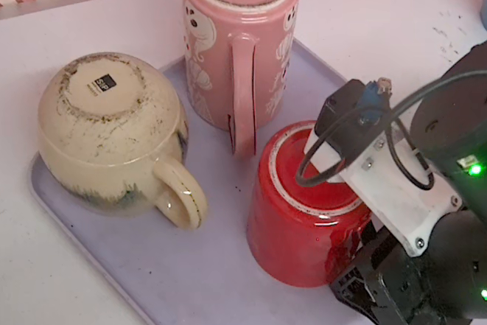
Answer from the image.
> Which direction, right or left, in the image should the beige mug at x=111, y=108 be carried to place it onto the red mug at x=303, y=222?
right
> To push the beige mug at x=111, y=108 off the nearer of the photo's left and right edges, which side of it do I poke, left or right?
right
